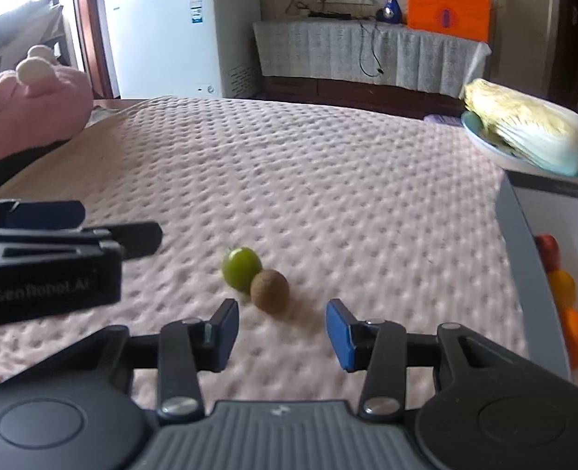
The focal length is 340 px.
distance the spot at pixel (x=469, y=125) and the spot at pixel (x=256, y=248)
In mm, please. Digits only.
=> 336
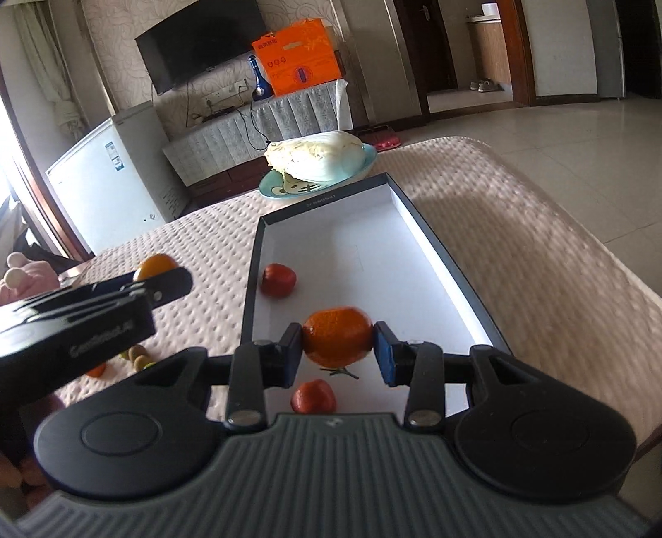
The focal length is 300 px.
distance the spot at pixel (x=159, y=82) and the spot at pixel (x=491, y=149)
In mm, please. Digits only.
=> 2279
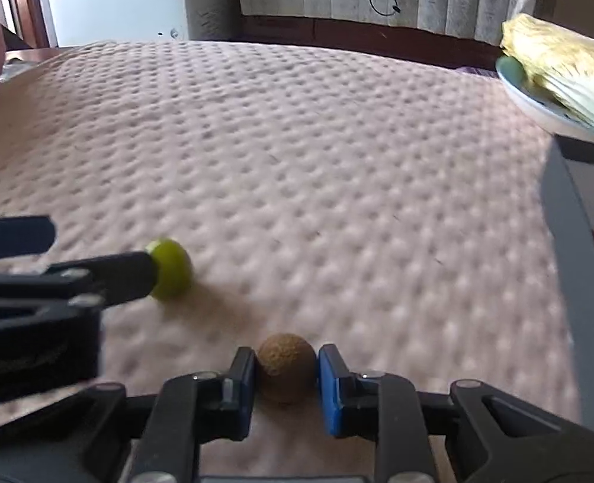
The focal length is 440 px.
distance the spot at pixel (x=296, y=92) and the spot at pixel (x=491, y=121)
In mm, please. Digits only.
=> 175
